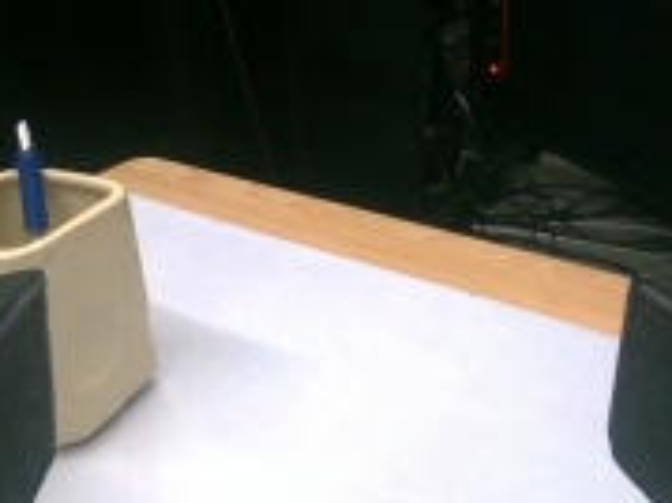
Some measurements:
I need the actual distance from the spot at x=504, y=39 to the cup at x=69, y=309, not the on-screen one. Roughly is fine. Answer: Roughly 1.88 metres.
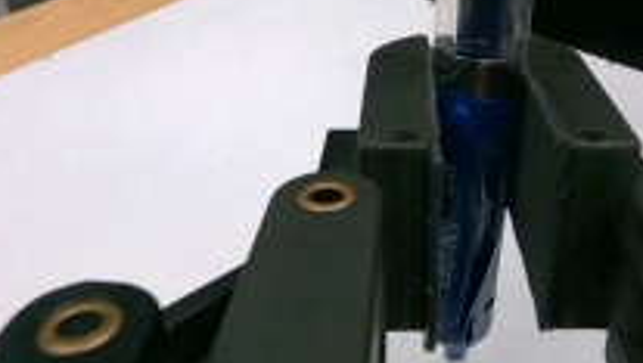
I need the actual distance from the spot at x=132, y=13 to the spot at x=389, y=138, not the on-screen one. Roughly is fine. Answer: Roughly 0.42 metres.
